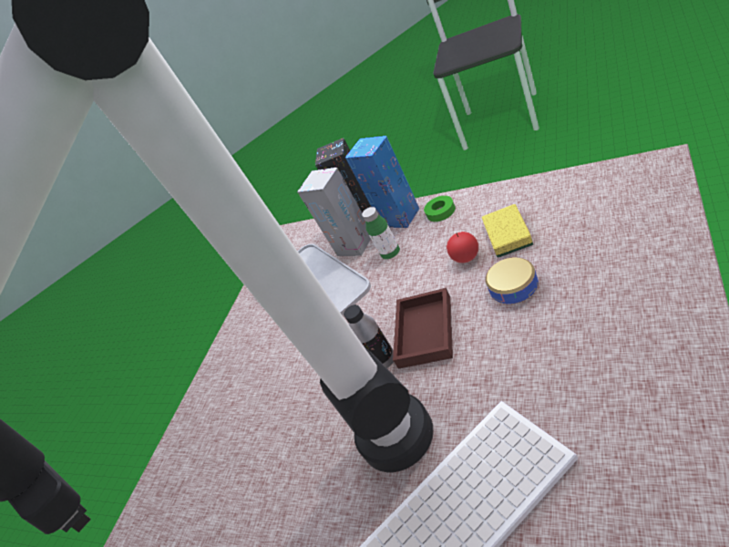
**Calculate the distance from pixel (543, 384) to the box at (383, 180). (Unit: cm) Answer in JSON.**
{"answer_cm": 53.6}

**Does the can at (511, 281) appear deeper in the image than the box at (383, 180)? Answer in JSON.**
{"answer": false}

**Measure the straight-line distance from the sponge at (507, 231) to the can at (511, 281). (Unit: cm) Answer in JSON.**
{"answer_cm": 14.4}

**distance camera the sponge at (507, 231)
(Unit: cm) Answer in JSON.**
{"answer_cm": 102.3}

